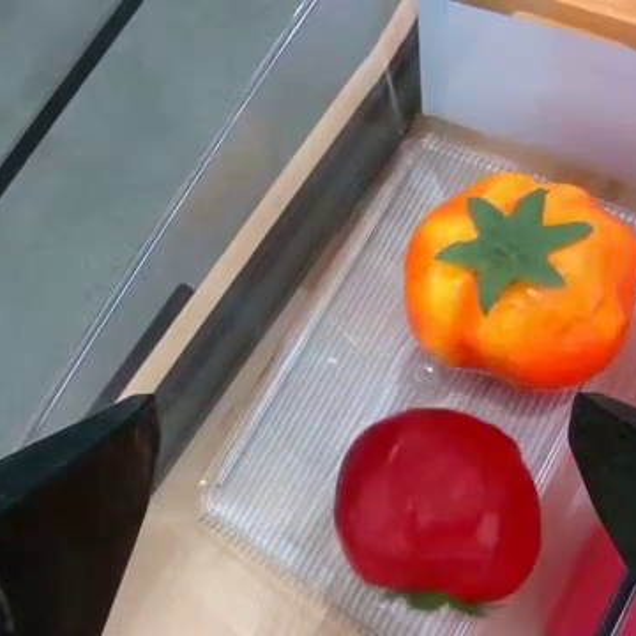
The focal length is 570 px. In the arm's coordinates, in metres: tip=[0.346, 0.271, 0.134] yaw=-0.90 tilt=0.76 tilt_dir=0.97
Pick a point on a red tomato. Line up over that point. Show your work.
Red tomato: at (437, 506)
Going straight down, the gripper lands at: (411, 470)
Error right in the picture ≈ 0.007 m
Error up in the picture ≈ -0.011 m
Picture right, in the arm's axes = (cos(yaw), sin(yaw)) = (cos(-0.90), sin(-0.90)) = (0.622, -0.783)
Picture up, in the arm's axes = (-sin(yaw), cos(yaw)) = (0.783, 0.622)
Move = error right · picture right + error up · picture up = 0.007 · (0.622, -0.783) + (-0.011) · (0.783, 0.622) = (-0.004, -0.012) m
Target = tip + move = (0.346, 0.271) + (-0.004, -0.012) = (0.342, 0.259) m
Length of the move = √((-0.004)² + (-0.012)²) = 0.013 m
Lined up to begin with (within 0.02 m)? 0.013 < 0.02, so yes
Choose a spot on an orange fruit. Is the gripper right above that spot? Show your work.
Orange fruit: at (518, 281)
Going straight down, the gripper lands at: (411, 470)
Error right in the picture ≈ 0.038 m
Error up in the picture ≈ 0.056 m
Picture right, in the arm's axes = (cos(yaw), sin(yaw)) = (cos(-0.90), sin(-0.90)) = (0.622, -0.783)
Picture up, in the arm's axes = (-sin(yaw), cos(yaw)) = (0.783, 0.622)
Move = error right · picture right + error up · picture up = 0.038 · (0.622, -0.783) + 0.056 · (0.783, 0.622) = (0.067, 0.005) m
Target = tip + move = (0.346, 0.271) + (0.067, 0.005) = (0.413, 0.276) m
Length of the move = √(0.067² + 0.005²) = 0.067 m
Lined up (within 0.02 m)? 0.067 ≥ 0.02, so no
